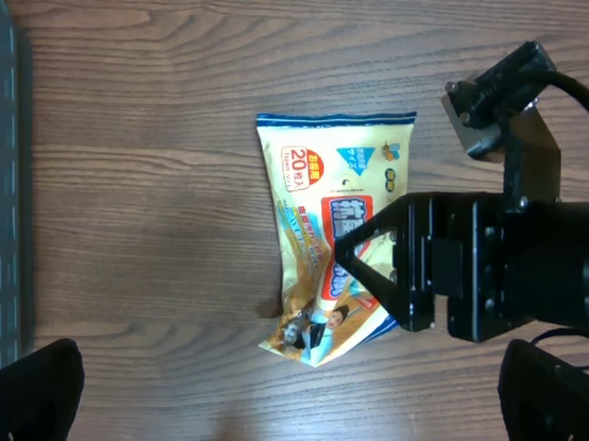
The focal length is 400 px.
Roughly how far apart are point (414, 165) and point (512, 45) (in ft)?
0.467

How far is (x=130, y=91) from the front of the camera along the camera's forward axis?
352mm

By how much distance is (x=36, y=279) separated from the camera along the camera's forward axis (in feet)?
1.163

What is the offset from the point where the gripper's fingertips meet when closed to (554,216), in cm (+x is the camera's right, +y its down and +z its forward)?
(11.6, -3.6, 7.9)

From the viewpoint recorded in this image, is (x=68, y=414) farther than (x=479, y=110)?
No

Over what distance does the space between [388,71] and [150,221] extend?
0.836 ft

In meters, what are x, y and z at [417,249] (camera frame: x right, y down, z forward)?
(0.058, 0.014, 0.188)

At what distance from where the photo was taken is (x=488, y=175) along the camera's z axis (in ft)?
1.221

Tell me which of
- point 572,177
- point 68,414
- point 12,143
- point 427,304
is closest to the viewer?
point 68,414

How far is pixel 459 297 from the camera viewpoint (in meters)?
0.176

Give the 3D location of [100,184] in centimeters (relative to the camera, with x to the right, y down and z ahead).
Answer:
(-17.6, -3.3, 35.4)

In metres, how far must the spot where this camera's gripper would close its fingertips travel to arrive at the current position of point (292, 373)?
0.297

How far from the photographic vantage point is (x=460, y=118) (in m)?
0.205

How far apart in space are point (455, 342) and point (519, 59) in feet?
0.881

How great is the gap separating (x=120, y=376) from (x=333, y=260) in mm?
227

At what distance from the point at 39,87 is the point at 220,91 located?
0.529ft

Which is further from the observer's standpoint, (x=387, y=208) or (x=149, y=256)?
(x=149, y=256)

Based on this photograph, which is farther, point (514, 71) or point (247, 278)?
point (247, 278)

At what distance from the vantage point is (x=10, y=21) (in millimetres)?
309

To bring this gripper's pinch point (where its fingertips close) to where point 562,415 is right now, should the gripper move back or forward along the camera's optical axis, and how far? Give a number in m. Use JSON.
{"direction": "back", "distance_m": 0.026}

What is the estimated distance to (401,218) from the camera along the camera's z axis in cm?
19.4

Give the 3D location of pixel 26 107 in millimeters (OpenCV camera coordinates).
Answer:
(-232, -98, 335)

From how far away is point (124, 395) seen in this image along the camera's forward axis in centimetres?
36.4

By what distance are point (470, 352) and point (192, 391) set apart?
265 mm

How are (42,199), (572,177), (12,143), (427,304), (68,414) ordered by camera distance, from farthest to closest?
(572,177), (42,199), (12,143), (427,304), (68,414)

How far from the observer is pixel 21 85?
327mm

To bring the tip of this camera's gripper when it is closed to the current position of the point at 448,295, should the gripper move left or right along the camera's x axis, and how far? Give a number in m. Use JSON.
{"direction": "right", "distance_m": 0.072}
